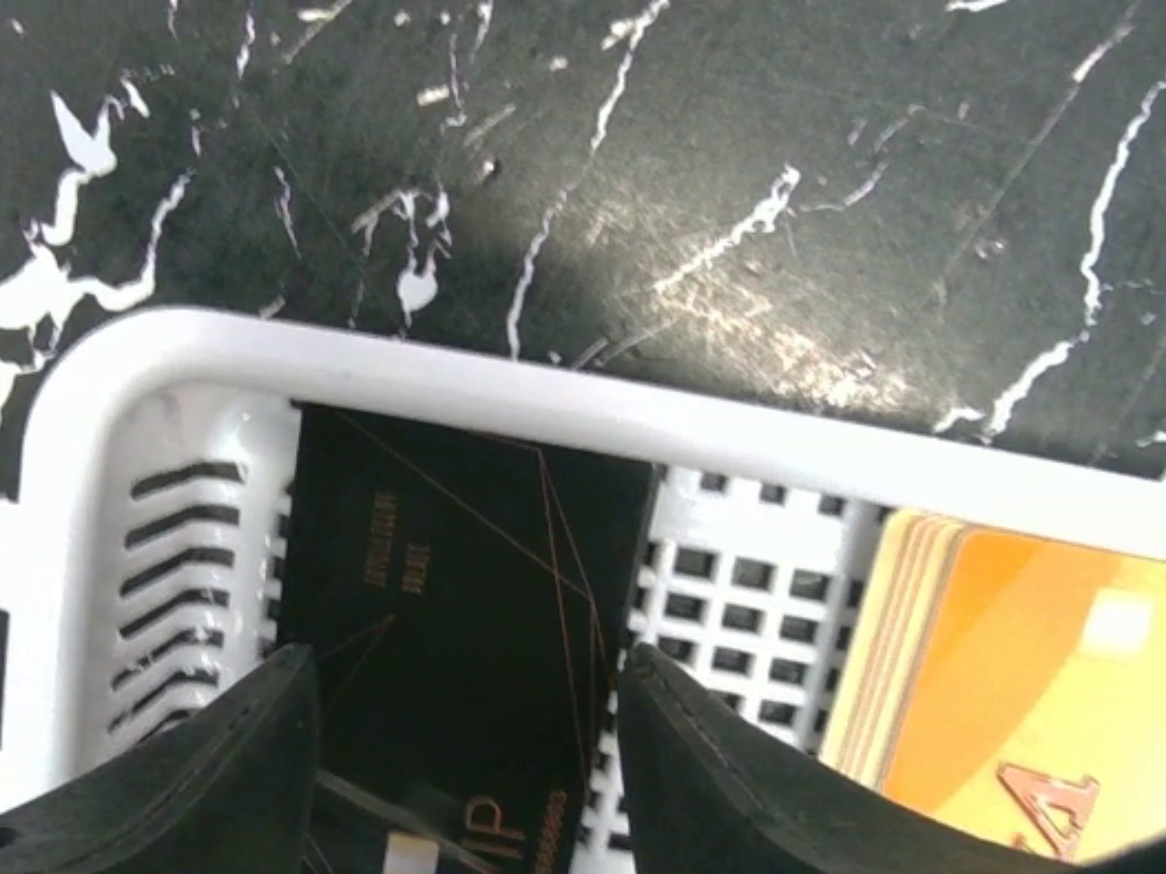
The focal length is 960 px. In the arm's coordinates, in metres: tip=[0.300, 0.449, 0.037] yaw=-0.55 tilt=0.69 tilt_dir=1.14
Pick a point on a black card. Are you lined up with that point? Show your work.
Black card: pixel (465, 536)
Where the gripper would land if lowered vertically: (467, 654)
Gap right in the image ~ 0.000 m
Gap up in the image ~ 0.019 m
Image right, in the arm's axes = (cos(yaw), sin(yaw)) = (cos(-0.55), sin(-0.55)) = (0.853, -0.523)
Image up, in the arm's axes = (-sin(yaw), cos(yaw)) = (0.523, 0.853)
Move = gap right * image right + gap up * image up = 0.000 * (0.853, -0.523) + 0.019 * (0.523, 0.853) = (0.010, 0.016) m
New position = tip + move = (0.300, 0.449) + (0.010, 0.016) = (0.310, 0.465) m
Distance to move = sqrt(0.010**2 + 0.016**2) = 0.019 m
Lined up (within 0.02 m)? 0.019 < 0.02, so yes
